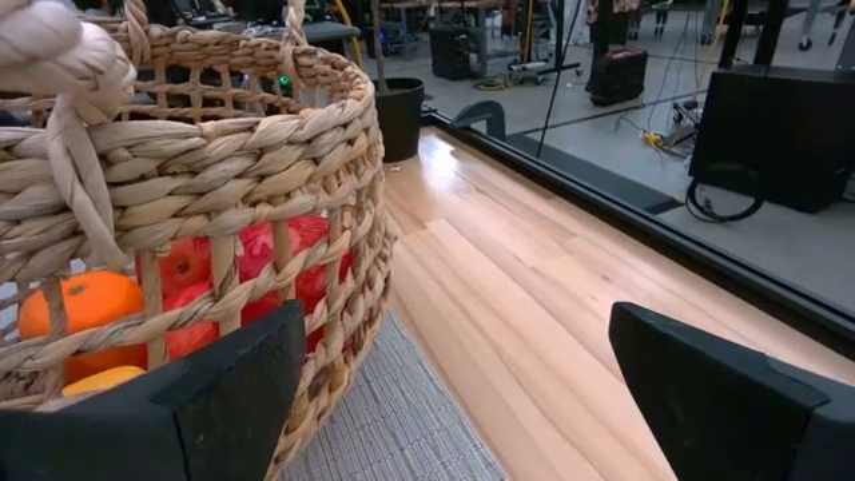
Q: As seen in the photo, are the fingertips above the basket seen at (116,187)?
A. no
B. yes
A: A
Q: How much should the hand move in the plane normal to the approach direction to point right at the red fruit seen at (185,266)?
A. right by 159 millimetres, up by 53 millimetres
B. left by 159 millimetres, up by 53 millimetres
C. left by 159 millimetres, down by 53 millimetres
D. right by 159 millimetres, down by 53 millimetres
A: C
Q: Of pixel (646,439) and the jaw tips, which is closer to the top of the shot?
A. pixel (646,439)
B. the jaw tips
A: B
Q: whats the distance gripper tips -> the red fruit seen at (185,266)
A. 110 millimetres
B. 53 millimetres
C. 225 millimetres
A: C
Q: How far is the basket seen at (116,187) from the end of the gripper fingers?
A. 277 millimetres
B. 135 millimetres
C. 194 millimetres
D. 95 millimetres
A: D
